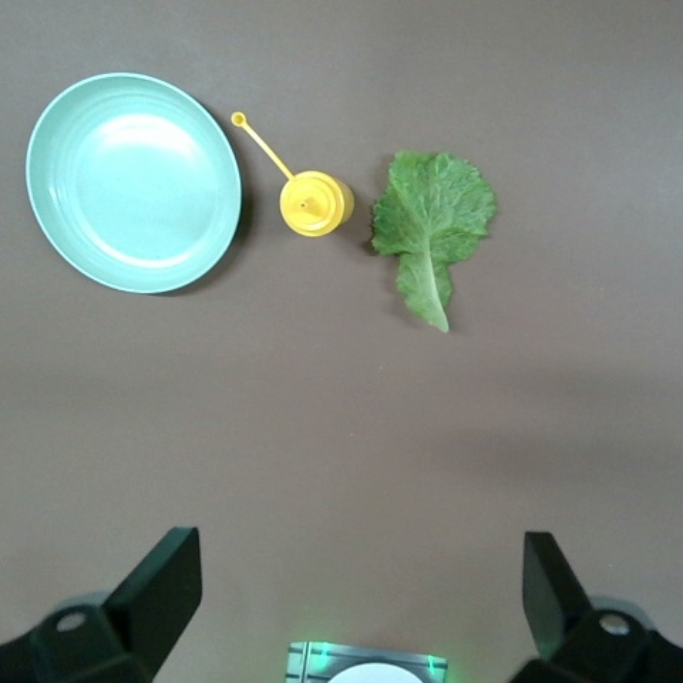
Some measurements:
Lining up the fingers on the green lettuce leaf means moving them 43 millimeters to the right and 127 millimeters up.
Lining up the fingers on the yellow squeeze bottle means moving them 50 millimeters to the left and 132 millimeters up.
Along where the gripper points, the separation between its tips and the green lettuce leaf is 382 millimeters.
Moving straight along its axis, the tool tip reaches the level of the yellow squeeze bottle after 249 millimeters.
